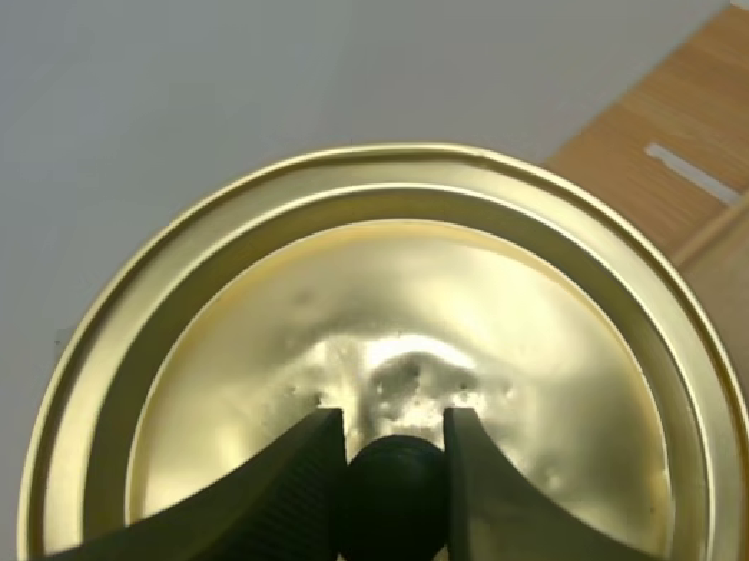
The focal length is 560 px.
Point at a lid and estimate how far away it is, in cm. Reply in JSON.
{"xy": [391, 284], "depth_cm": 14.9}
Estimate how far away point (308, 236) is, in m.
0.152
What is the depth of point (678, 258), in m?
0.368
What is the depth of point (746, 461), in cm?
13.2
